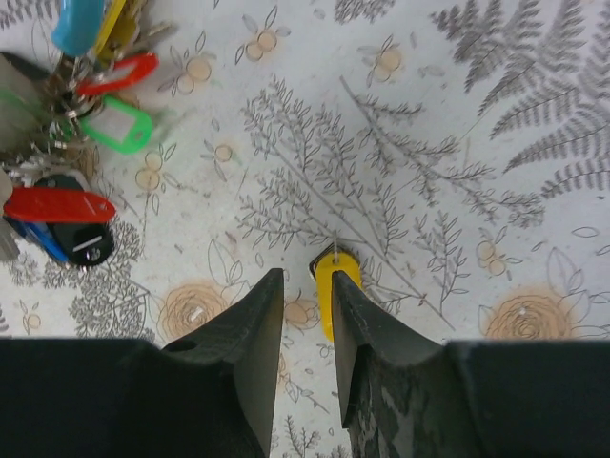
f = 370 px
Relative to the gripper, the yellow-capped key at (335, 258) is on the right.
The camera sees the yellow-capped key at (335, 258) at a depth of 7 inches.
